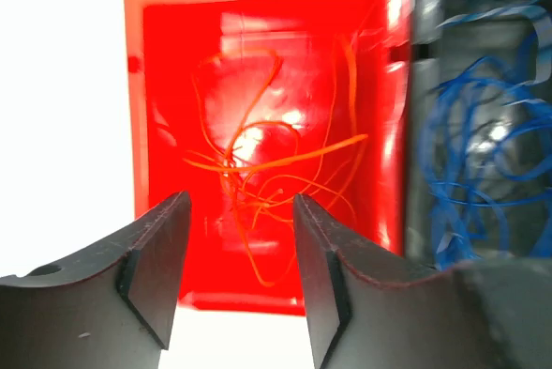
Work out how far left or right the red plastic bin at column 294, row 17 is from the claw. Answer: Right: 1.0 inches.
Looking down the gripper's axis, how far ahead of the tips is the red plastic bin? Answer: About 3.2 inches.
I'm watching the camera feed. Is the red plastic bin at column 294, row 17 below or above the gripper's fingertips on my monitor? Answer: Above.
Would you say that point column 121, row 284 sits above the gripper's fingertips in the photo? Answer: No.
